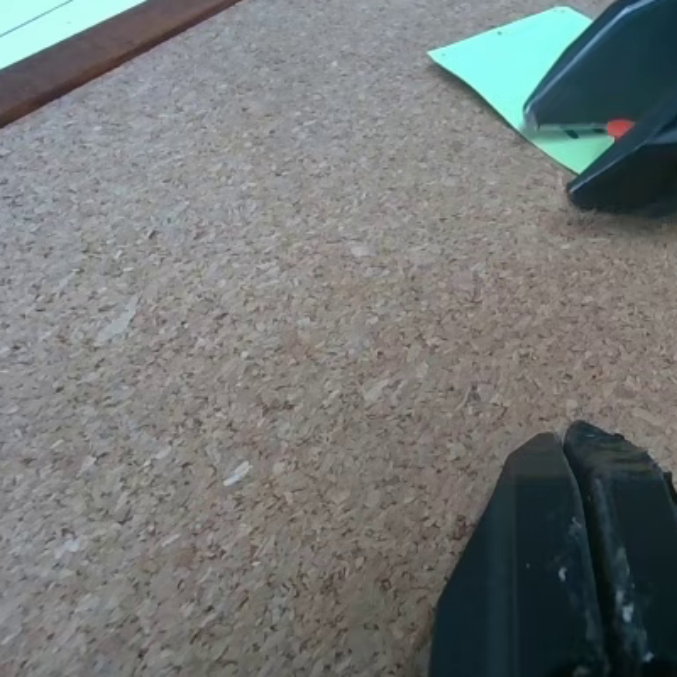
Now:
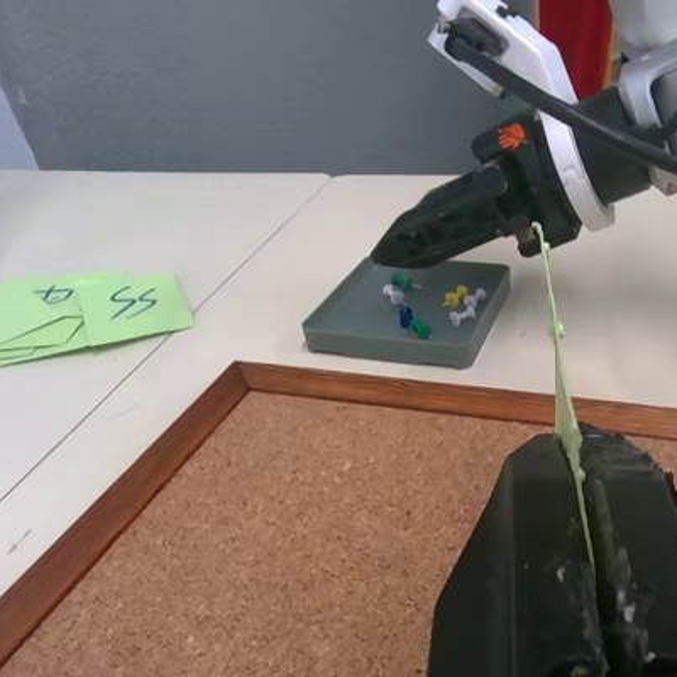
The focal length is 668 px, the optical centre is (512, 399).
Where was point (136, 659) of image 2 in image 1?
[279, 66]
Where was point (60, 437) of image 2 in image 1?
out of view
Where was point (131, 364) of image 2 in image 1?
out of view
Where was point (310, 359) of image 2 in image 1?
out of view
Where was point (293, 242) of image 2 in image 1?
out of view
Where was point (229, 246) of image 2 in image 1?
out of view
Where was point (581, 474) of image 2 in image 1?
on the gripper
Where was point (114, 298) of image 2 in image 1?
out of view
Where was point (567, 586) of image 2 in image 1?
on the gripper
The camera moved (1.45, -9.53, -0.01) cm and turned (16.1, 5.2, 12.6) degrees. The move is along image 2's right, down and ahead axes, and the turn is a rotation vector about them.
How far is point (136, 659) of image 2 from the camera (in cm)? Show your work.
Match in image 1: (279, 66)
Lens distortion: small
Without the rotation = (279, 66) rotated by (-16.1, -5.2, -12.6) degrees = (186, 328)
Parallax in y = 328 - 659 = -331 px
Pixels from centre = 328 - 399 = -71 px
Depth = (focal length * move down - pixels from centre * move ahead) / parallax = (668 * (-9.53) - (-71) * (-0.01)) / (-331) = (-6366.04 - 0.71) / (-331) = -6366.75 / (-331) = 19.2 cm
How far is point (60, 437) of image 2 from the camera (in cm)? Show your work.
Match in image 1: out of view, so can't triangulate
Depth by eye ≈ 29.3 cm
